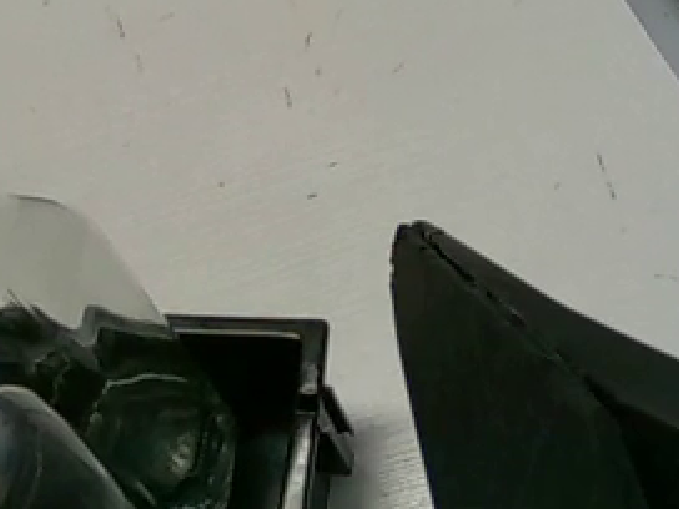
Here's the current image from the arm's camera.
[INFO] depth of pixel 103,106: 58 centimetres.
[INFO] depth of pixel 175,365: 38 centimetres.
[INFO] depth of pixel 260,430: 46 centimetres.
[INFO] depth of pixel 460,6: 56 centimetres.
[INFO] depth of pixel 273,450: 45 centimetres.
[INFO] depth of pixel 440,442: 13 centimetres.
